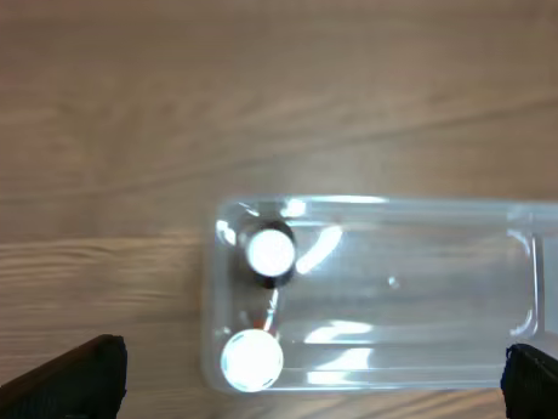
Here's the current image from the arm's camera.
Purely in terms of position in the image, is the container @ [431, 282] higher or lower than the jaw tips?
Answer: Higher
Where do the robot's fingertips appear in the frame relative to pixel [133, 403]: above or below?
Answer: Above
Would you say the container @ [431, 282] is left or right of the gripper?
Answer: Right
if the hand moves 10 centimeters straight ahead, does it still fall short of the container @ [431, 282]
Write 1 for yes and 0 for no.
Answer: 1
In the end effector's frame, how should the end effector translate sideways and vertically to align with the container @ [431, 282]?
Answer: Right: 11.4 centimeters; down: 15.1 centimeters
